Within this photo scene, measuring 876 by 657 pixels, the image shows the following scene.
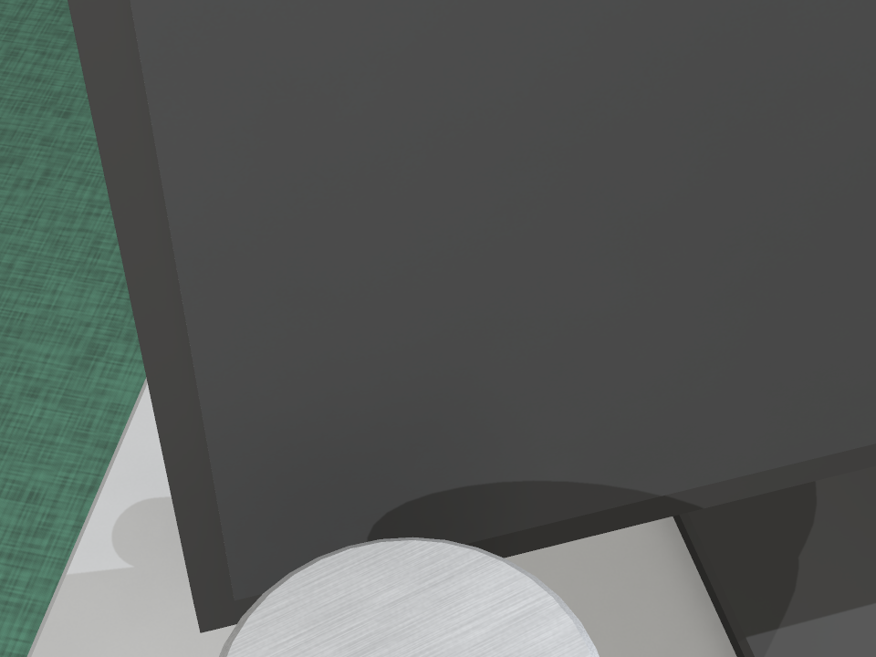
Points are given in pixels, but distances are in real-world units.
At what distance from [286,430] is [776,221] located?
107 mm

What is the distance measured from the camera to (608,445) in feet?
1.252

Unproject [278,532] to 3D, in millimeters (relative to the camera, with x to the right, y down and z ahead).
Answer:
(-35, 45, 370)

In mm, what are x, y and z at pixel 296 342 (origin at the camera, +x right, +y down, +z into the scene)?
(-27, 3, 325)

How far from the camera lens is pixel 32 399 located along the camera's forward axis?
68.57 inches

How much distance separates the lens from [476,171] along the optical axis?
0.996ft

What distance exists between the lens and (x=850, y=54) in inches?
12.15

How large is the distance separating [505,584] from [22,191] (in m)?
1.702

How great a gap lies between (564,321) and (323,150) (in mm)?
76

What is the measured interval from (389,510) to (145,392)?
0.191 meters

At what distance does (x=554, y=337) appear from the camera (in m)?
0.346

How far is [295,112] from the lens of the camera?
0.922ft

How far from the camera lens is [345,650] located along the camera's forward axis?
31.4cm

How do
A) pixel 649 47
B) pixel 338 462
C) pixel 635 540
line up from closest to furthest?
1. pixel 649 47
2. pixel 338 462
3. pixel 635 540

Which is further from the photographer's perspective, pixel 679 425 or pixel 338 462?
pixel 679 425

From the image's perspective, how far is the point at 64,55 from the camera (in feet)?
6.873

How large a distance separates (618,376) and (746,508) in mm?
158

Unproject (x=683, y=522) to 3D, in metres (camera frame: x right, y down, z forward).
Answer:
(0.073, 0.058, 0.504)

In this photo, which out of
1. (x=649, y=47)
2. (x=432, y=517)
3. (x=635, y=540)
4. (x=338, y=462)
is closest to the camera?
(x=649, y=47)

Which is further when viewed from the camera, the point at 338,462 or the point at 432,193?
the point at 338,462

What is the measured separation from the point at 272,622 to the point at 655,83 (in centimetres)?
12.2

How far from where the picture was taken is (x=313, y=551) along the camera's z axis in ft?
1.245
